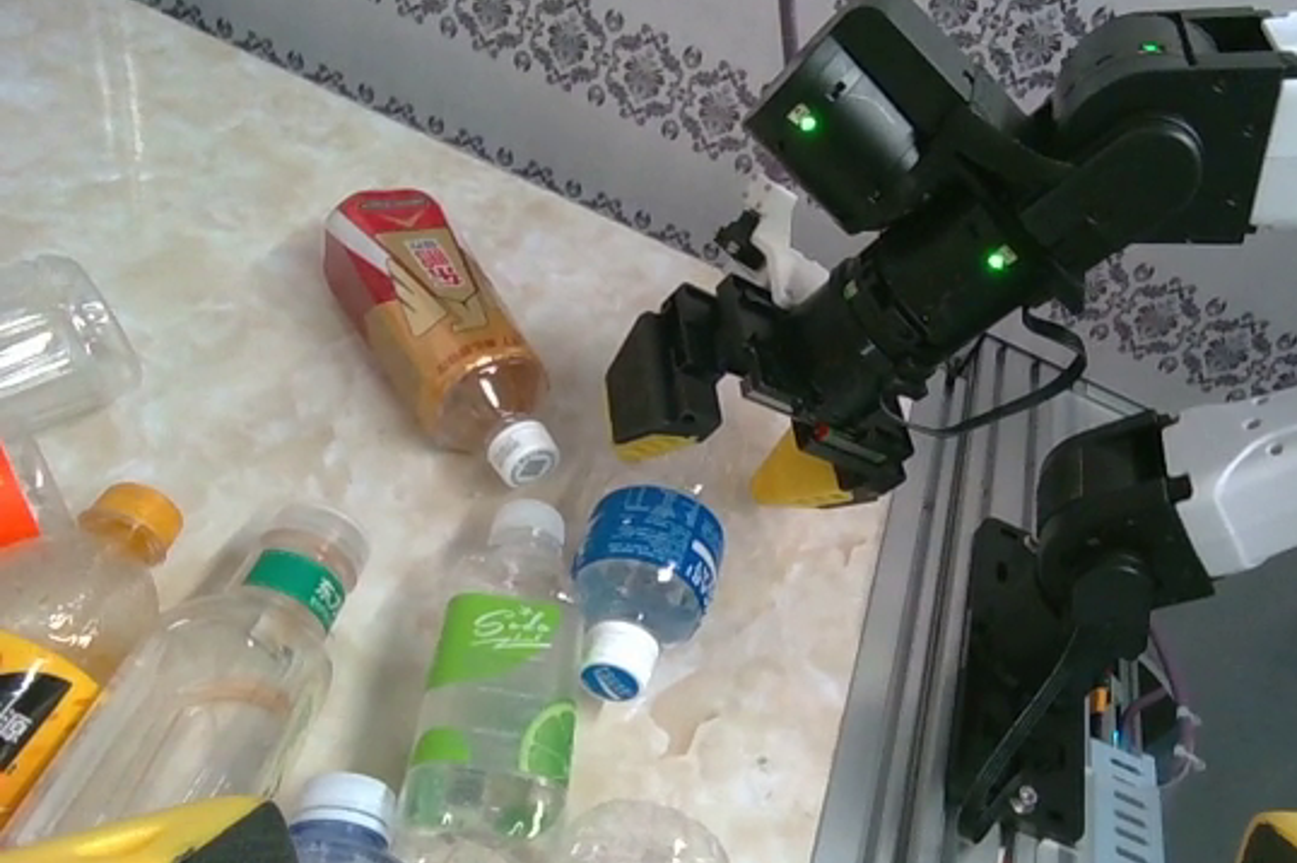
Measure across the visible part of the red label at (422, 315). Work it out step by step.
Physical size ~ 6.6 cm
Edge pixels: (372, 348), (483, 275)
Size in the image = sqrt((483 - 372)**2 + (348 - 275)**2) = 133 px
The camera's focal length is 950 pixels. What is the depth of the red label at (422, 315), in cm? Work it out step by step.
Distance = focal length * physical size / size in the image = 950 * 6.6 / 133 = 47.1 cm
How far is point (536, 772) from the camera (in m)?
0.328
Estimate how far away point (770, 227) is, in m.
0.446
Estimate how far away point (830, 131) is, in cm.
32.4
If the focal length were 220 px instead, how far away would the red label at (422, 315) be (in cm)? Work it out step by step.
Distance = focal length * physical size / size in the image = 220 * 6.6 / 133 = 10.9 cm
